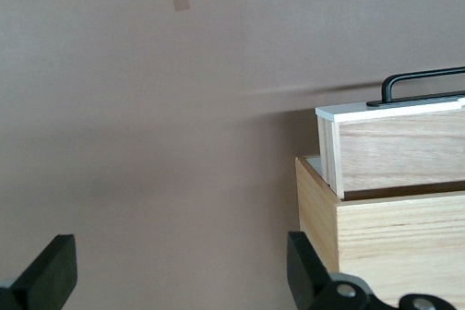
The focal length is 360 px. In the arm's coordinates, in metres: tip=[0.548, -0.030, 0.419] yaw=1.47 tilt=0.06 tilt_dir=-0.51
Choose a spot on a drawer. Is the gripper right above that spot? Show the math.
Drawer: pixel (415, 148)
Spot straight below the gripper: (206, 104)
Offset right in the picture ≈ 0.242 m
Offset up in the picture ≈ -0.027 m
Picture right, in the arm's axes = (cos(yaw), sin(yaw)) = (cos(1.47), sin(1.47)) = (0.101, 0.995)
Picture up, in the arm's axes = (-sin(yaw), cos(yaw)) = (-0.995, 0.101)
Move = offset right × picture right + offset up × picture up = 0.242 × (0.101, 0.995) + (-0.027) × (-0.995, 0.101) = (0.051, 0.238) m
Goal = tip + move = (0.548, -0.030) + (0.051, 0.238) = (0.599, 0.208) m
Distance to move = √(0.051² + 0.238²) = 0.243 m
Lined up (within 0.02 m)? 0.243 ≥ 0.02, so no
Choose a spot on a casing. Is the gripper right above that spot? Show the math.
Casing: pixel (406, 239)
Spot straight below the gripper: (206, 104)
Offset right in the picture ≈ 0.226 m
Offset up in the picture ≈ -0.125 m
Picture right, in the arm's axes = (cos(yaw), sin(yaw)) = (cos(1.47), sin(1.47)) = (0.101, 0.995)
Picture up, in the arm's axes = (-sin(yaw), cos(yaw)) = (-0.995, 0.101)
Move = offset right × picture right + offset up × picture up = 0.226 × (0.101, 0.995) + (-0.125) × (-0.995, 0.101) = (0.147, 0.212) m
Goal = tip + move = (0.548, -0.030) + (0.147, 0.212) = (0.695, 0.182) m
Distance to move = √(0.147² + 0.212²) = 0.258 m
Lined up (within 0.02 m)? 0.258 ≥ 0.02, so no
